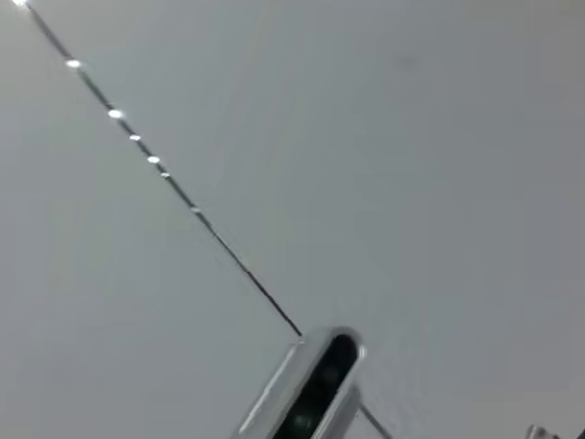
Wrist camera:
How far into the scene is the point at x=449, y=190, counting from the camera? About 849mm.
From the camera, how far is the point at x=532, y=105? About 854mm.
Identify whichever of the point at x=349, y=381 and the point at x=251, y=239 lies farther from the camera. The point at x=251, y=239.
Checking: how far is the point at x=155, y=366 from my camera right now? About 833mm.
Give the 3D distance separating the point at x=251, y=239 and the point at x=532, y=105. About 290mm.
